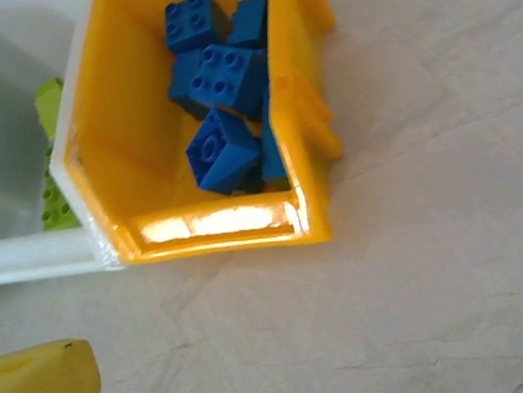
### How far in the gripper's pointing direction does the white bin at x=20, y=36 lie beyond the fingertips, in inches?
10.7 in.

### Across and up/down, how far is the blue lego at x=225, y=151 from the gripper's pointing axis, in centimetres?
5.4 cm left, 2.1 cm down.

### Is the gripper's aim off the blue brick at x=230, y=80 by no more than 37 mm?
No.

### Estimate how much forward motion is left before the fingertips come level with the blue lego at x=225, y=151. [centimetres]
15.1 cm.

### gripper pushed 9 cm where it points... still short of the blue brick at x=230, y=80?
Yes.

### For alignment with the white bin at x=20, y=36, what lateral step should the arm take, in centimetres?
21.6 cm left.

